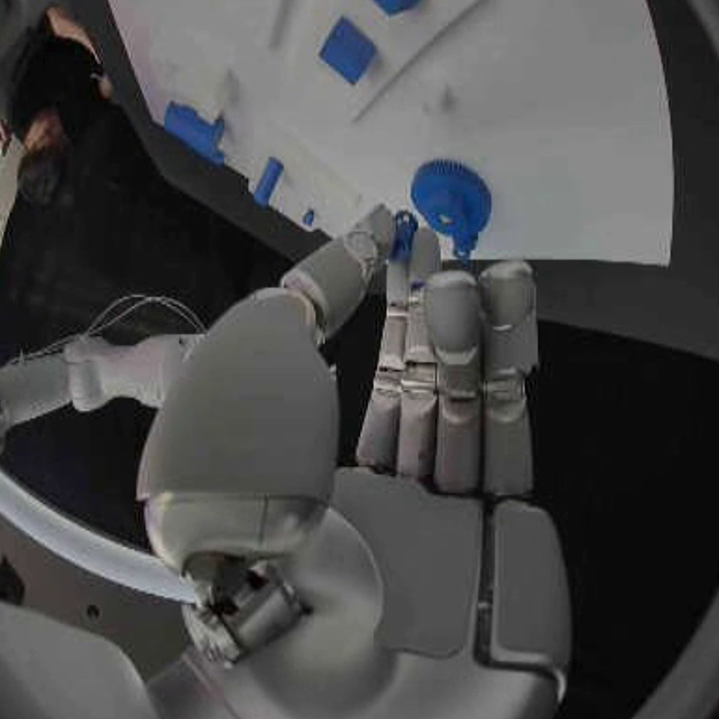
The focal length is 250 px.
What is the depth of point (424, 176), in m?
0.157
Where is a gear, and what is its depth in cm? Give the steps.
Position in the image: (445, 197)
Edge pixels: (424, 165), (480, 232)
Apparent size = √((480 - 424)² + (232 - 165)²) = 87 px
Real size ≈ 5.7 cm
Depth = focal length · real size / apparent size = 250 · 5.7 / 87 = 16.4 cm
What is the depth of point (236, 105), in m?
0.178
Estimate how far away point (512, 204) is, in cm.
14.3
